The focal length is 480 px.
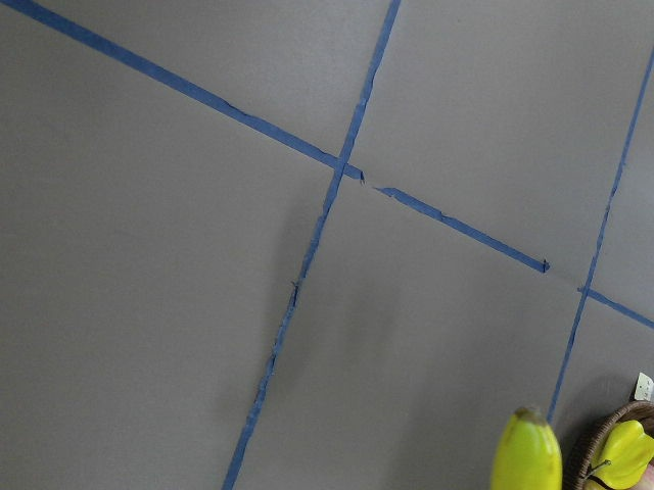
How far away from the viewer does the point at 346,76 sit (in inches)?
16.05

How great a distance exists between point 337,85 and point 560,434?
0.513 metres

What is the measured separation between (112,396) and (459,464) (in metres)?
0.370

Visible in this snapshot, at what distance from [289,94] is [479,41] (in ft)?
0.739

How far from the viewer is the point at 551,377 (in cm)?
58.3

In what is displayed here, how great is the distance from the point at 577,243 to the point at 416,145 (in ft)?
0.920

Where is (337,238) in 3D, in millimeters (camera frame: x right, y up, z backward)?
(9, 8, -416)

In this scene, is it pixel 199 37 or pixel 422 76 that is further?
pixel 422 76

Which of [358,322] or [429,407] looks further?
[429,407]

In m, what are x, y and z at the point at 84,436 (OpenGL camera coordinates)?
(-0.168, -0.131, -0.327)

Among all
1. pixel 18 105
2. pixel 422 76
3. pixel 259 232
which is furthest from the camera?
pixel 422 76

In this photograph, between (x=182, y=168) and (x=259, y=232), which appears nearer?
(x=182, y=168)

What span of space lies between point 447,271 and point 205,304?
247mm

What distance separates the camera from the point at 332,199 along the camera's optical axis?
0.411m

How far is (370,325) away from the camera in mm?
442

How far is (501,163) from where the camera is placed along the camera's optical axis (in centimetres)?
51.1

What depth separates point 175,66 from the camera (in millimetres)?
338

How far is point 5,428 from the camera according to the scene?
0.304 meters

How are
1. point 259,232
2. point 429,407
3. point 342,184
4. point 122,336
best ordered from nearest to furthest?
1. point 122,336
2. point 259,232
3. point 342,184
4. point 429,407

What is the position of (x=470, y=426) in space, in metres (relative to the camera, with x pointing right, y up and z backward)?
(0.156, -0.195, -0.519)

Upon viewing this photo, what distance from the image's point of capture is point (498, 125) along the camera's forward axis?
50.3cm

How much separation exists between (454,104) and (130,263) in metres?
0.334

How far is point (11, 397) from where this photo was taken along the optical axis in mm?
304
